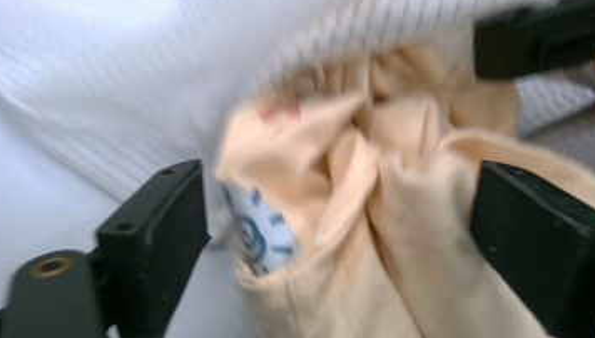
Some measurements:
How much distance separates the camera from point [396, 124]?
0.130 meters
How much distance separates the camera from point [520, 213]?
0.079 meters
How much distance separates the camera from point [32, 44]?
0.203 meters
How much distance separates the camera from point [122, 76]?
0.202 meters
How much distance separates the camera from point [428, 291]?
0.097 meters
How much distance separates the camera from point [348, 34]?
0.132 meters
